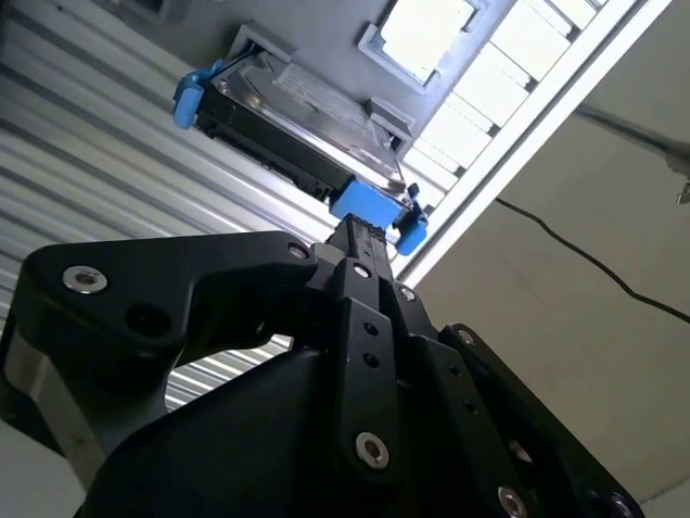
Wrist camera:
The depth at the point at (x=162, y=64) is 11.8 inches.
Looking at the disk at (x=291, y=112) and the point at (x=548, y=415), the one further back is the disk at (x=291, y=112).
Checking the point at (x=516, y=196) against the point at (x=171, y=200), the farther from the camera turns out to be the point at (x=516, y=196).
